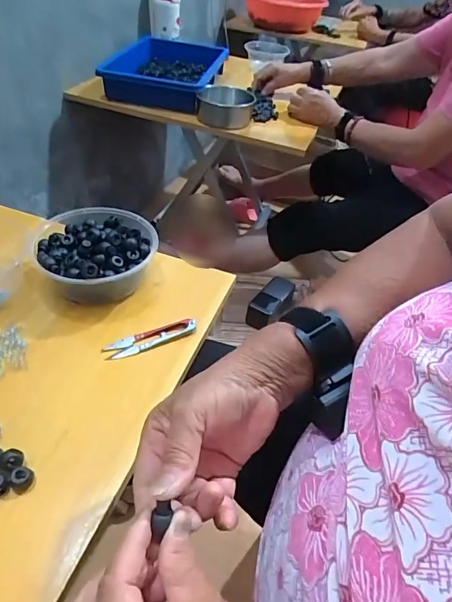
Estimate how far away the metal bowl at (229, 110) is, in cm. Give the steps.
Opposite edges: (197, 105), (254, 105)
Real size ~ 12.7 cm
Size in the image = 254 - 197 = 57 px
Focal length ~ 420 px
Depth = focal length * real size / size in the image = 420 * 12.7 / 57 = 93.6 cm
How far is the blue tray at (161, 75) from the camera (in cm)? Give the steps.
Opposite edges: (98, 67), (213, 83)
Real size ~ 29.1 cm
Size in the image = sqrt((213 - 98)**2 + (83 - 67)**2) = 116 px
Depth = focal length * real size / size in the image = 420 * 29.1 / 116 = 105.4 cm
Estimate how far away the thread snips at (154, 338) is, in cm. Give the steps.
Opposite edges: (101, 352), (196, 322)
Real size ~ 10.9 cm
Size in the image = sqrt((196 - 101)**2 + (352 - 322)**2) = 100 px
Depth = focal length * real size / size in the image = 420 * 10.9 / 100 = 45.8 cm
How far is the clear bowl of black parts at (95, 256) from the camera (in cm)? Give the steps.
Opposite edges: (31, 250), (157, 250)
Real size ~ 15.3 cm
Size in the image = 157 - 31 = 126 px
Depth = focal length * real size / size in the image = 420 * 15.3 / 126 = 51.0 cm
